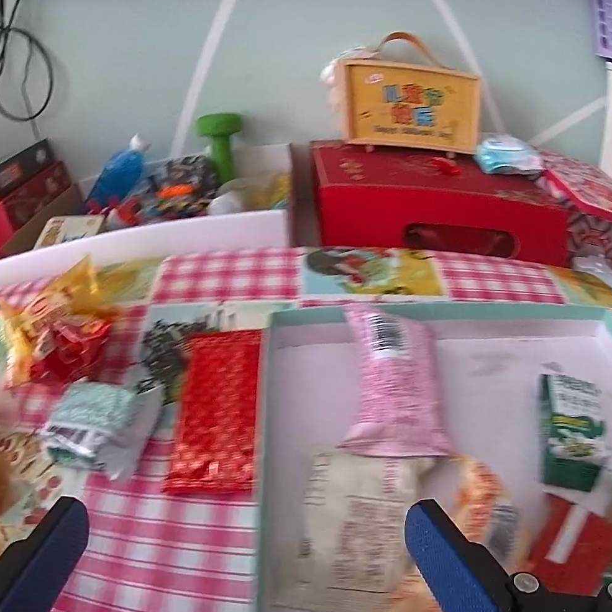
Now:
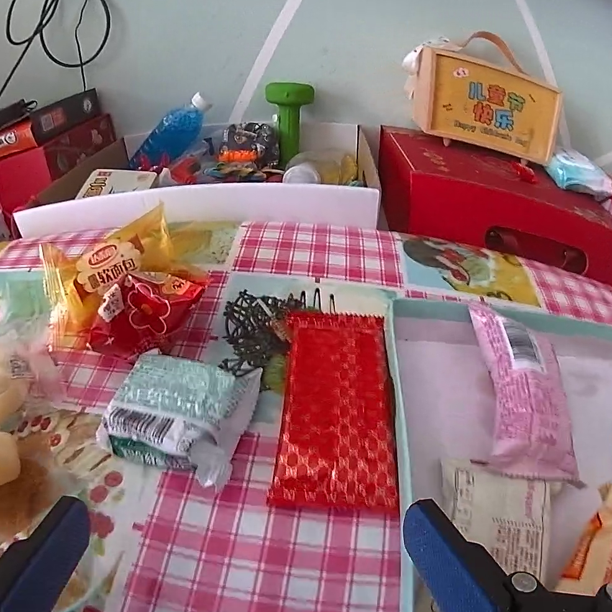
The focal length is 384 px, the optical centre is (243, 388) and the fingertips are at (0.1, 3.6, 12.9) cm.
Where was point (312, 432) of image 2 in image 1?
[198, 433]
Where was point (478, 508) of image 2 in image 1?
[333, 487]
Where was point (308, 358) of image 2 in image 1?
[200, 373]
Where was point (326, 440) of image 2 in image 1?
[209, 438]
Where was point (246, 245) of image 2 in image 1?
[164, 280]
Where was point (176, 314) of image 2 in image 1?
[93, 348]
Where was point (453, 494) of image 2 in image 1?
[312, 476]
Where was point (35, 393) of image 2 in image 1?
out of view
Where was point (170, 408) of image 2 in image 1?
[86, 422]
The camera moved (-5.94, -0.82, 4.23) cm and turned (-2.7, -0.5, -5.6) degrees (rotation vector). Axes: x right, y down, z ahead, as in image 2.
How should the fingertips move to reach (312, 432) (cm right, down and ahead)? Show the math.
Same point in image 1: (198, 433)
Lens distortion: small
With the camera's turn undone = (198, 433) rotated by (2.7, 0.5, 5.6) degrees = (198, 410)
Parallax in x = 198 - 312 = -114 px
Pixels from centre = 198 - 243 = -45 px
Depth = (focal length · move right - pixels from centre · move ahead) / parallax = (384 · (-5.94) - (-45) · 4.23) / (-114) = (-2280.96 - (-190.35)) / (-114) = -2090.61 / (-114) = 18.3 cm
Right of the camera = (x - centre x) · depth / focal length = (312 - 243) · 18.3 / 384 = 3.3 cm
Down from the camera = (y - centre y) · depth / focal length = (432 - 388) · 18.3 / 384 = 2.1 cm
Offset = (right, down, depth) - fingertips = (3.3, 2.1, 18.3) - (0.1, 3.6, 12.9) = (3.2, -1.5, 5.4) cm
Between the fingers? no
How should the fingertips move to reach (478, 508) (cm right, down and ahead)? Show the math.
Same point in image 1: (333, 487)
Lens distortion: too large to triangulate
Depth by eye ≈ 13.4 cm
Right of the camera ≈ 9.9 cm
Down from the camera ≈ 5.1 cm
Offset = (right, down, depth) - fingertips = (9.9, 5.1, 13.4) - (0.1, 3.6, 12.9) = (9.8, 1.5, 0.5) cm
Between the fingers? no
